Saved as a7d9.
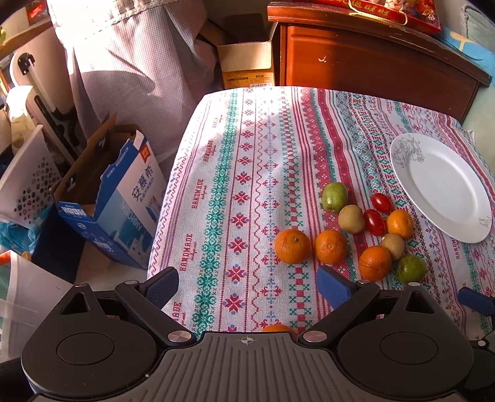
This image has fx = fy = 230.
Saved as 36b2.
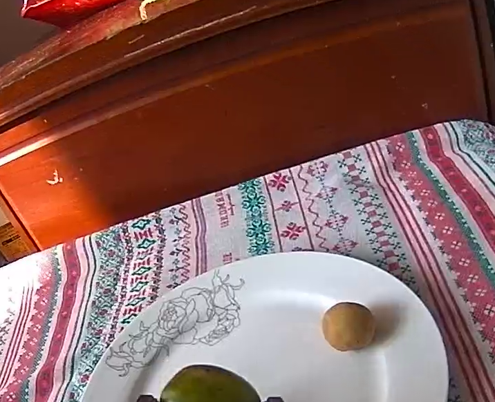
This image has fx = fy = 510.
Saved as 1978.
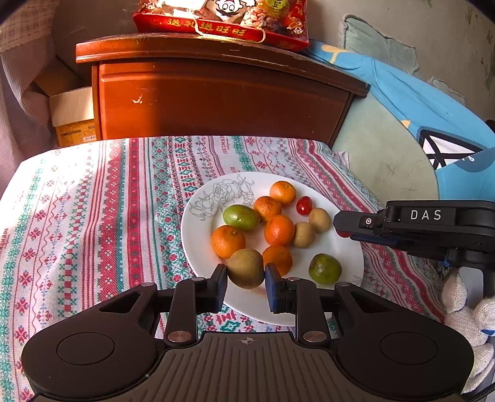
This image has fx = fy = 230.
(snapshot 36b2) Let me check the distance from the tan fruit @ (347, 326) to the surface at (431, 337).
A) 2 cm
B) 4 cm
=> B
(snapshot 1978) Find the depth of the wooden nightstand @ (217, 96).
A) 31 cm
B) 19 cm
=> A
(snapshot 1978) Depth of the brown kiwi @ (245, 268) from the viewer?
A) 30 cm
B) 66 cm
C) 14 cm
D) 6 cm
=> C
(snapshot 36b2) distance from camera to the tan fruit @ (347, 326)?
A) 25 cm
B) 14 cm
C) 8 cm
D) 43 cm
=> A
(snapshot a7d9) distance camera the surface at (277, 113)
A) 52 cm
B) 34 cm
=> B
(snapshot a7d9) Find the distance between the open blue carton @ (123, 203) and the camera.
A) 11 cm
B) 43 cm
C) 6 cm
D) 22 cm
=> B
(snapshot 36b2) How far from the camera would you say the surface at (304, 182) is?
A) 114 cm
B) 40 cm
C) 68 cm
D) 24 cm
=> B
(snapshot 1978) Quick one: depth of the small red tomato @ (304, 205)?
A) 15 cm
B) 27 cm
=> B
